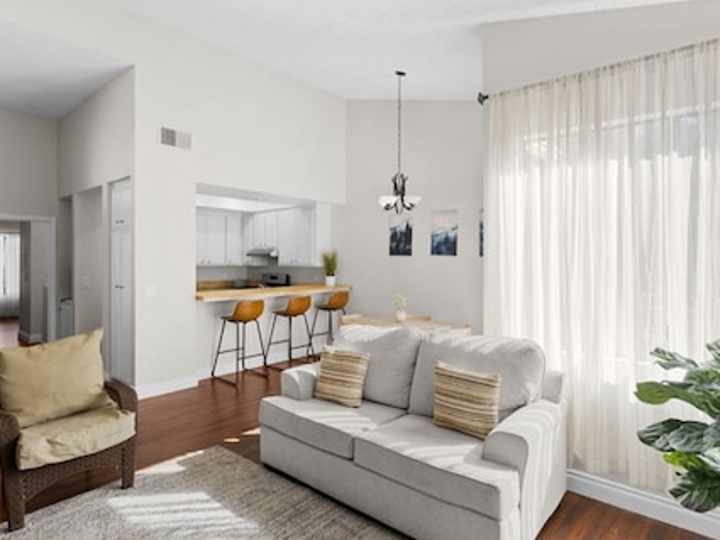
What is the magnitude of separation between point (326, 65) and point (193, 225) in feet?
8.18

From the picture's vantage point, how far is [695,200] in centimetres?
260

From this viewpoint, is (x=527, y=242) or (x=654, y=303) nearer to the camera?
(x=654, y=303)

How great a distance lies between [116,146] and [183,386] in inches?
108

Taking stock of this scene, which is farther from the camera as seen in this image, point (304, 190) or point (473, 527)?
point (304, 190)

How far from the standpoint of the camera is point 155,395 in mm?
4798

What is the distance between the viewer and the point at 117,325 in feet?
17.0

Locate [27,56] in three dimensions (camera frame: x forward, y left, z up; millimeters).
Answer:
(4441, 3260, 2108)

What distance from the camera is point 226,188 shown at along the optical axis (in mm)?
5467

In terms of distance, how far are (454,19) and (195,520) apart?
4114 mm

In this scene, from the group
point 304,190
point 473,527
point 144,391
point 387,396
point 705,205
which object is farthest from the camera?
point 304,190

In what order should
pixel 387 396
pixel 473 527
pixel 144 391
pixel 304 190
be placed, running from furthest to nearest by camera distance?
pixel 304 190 > pixel 144 391 > pixel 387 396 > pixel 473 527

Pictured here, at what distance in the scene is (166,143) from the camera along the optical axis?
4823mm

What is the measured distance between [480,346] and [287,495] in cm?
154

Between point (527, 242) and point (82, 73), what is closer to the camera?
point (527, 242)

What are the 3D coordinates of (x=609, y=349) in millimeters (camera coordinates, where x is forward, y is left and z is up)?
(2924, -1635, -517)

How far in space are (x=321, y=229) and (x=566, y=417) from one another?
15.4 feet

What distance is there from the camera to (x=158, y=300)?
484 cm

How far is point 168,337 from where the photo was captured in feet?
16.2

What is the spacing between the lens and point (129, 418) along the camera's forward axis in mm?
2927

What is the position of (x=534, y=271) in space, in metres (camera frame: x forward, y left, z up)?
(3.28, -1.29, -0.01)

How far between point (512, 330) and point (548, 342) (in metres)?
0.27

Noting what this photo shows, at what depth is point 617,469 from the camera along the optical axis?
9.37 ft
